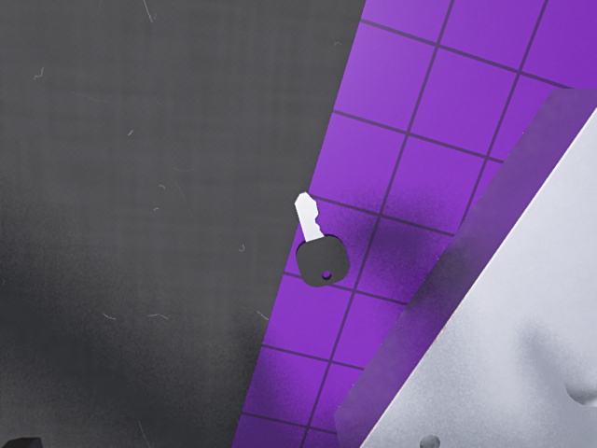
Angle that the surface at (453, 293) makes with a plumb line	0°
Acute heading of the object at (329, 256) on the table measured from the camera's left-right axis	74°
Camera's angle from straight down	15°
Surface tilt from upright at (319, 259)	90°
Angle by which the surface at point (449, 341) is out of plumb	90°
